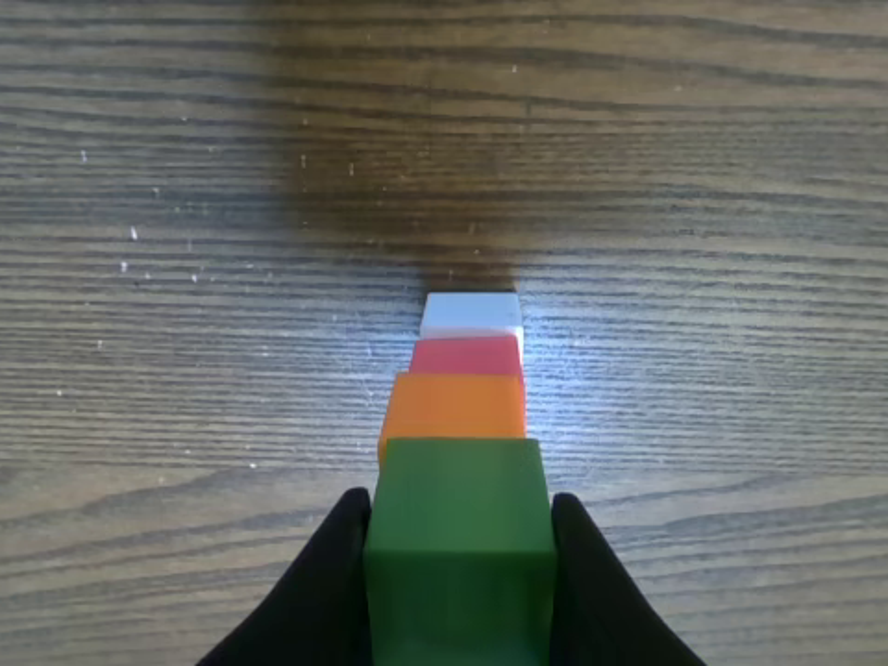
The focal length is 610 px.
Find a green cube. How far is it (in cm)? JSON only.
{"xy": [457, 557], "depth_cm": 7.6}
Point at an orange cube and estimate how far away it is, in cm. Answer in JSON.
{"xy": [446, 406], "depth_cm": 11.4}
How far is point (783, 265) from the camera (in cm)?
16.9
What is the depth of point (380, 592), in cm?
7.7
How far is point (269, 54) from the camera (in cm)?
15.1
